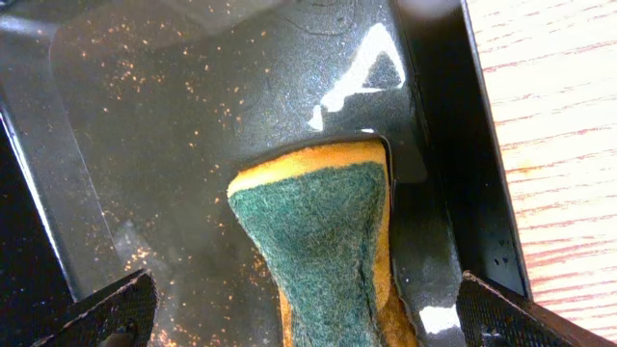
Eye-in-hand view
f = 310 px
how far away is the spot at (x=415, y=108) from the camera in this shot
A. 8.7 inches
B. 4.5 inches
B.
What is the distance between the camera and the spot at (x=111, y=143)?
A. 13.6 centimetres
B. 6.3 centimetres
A.
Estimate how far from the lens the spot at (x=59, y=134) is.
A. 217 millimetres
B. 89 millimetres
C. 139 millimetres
C.
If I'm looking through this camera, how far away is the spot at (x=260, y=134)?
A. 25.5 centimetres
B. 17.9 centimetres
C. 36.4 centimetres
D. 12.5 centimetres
D.
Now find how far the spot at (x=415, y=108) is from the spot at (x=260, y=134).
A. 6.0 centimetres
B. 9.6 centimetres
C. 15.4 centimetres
A.
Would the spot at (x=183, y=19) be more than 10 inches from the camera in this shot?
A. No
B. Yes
A.
